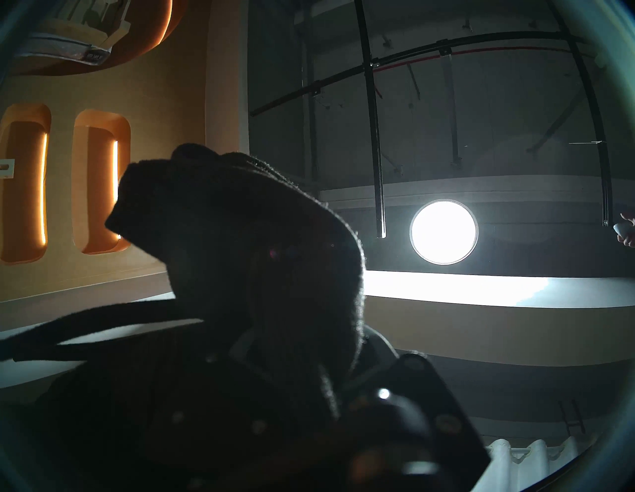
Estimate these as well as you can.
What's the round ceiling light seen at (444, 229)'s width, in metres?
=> 0.434
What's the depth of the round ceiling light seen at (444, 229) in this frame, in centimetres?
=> 156.2
